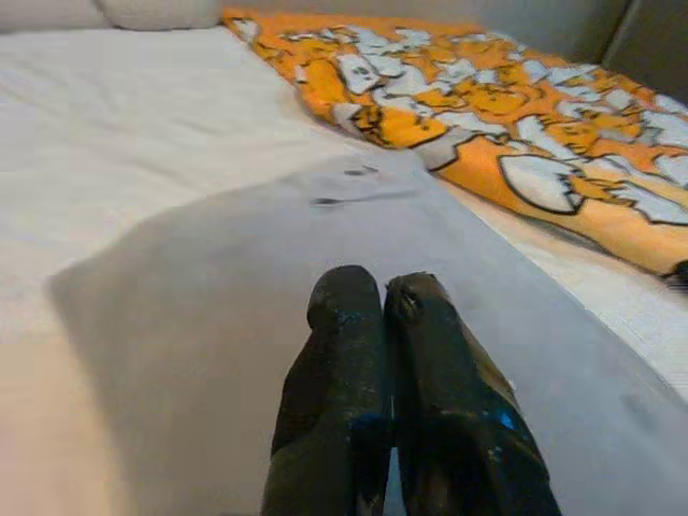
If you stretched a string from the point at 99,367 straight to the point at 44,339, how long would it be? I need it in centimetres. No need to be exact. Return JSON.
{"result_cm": 5}
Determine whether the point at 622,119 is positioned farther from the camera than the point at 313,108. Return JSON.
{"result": true}
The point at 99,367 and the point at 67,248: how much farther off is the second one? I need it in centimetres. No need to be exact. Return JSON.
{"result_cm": 8}
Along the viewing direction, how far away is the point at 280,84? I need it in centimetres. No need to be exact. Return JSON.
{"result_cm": 76}
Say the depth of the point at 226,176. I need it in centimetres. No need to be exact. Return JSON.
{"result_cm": 51}
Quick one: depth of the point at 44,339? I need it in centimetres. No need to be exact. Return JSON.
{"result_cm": 31}
